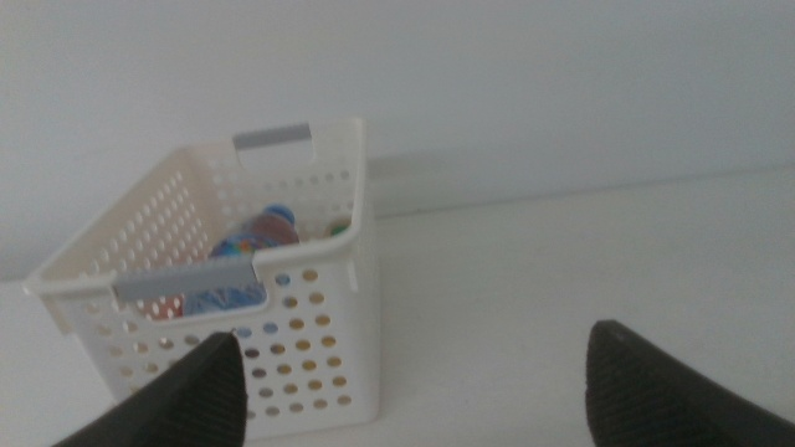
Counting only the direction the gripper points, the bottle @ (268, 229) is ahead of the jaw tips by 321 mm.
To grasp the bottle @ (268, 229), the jaws have to slide left.
